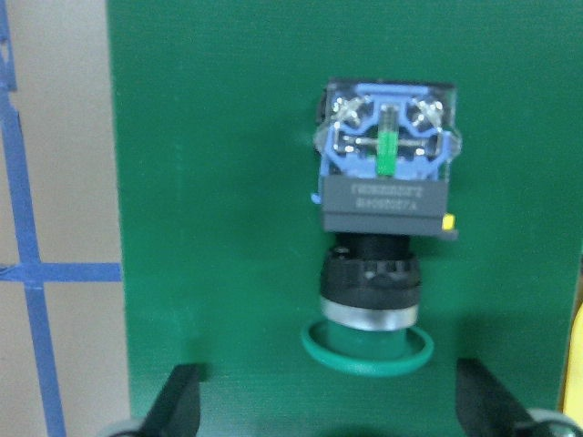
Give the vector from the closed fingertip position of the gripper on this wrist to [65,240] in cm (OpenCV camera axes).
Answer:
(-12.5, -4.7, 5.1)

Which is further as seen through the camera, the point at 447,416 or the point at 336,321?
the point at 447,416

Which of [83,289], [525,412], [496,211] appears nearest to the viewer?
[525,412]

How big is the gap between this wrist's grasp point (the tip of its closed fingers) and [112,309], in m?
0.120

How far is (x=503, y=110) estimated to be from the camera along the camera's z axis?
0.127 meters

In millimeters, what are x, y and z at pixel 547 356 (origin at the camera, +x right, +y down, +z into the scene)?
(86, 47, 142)

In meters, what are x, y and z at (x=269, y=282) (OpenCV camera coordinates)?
(-0.008, 0.021, 0.138)

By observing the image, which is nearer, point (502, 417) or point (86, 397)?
point (502, 417)

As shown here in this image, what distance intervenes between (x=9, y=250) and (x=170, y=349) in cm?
12.6

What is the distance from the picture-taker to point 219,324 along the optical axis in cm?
14.1

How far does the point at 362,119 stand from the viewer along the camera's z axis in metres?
0.114

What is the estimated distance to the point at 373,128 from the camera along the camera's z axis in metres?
0.114

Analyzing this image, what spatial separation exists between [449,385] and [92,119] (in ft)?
0.619

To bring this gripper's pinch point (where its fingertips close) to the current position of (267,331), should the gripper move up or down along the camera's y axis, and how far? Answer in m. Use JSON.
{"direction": "up", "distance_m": 0.020}

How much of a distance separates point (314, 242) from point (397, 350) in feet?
0.133

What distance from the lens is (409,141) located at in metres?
0.112

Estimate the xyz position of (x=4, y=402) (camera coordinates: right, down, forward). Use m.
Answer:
(-0.158, 0.101, 0.230)

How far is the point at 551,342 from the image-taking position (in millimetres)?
141

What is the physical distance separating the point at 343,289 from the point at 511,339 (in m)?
0.067

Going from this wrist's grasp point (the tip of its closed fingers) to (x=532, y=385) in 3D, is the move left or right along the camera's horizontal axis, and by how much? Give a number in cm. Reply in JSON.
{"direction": "right", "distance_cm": 7.0}

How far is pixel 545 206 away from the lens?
132 millimetres

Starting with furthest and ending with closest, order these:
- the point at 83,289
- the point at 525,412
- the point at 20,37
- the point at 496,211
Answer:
the point at 83,289
the point at 20,37
the point at 496,211
the point at 525,412

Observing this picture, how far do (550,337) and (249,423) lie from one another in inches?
4.21

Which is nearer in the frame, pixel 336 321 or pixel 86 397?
pixel 336 321

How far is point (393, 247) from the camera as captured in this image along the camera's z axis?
0.116m

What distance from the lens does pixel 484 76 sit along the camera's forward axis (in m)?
0.125

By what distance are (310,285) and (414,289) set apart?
0.035 metres
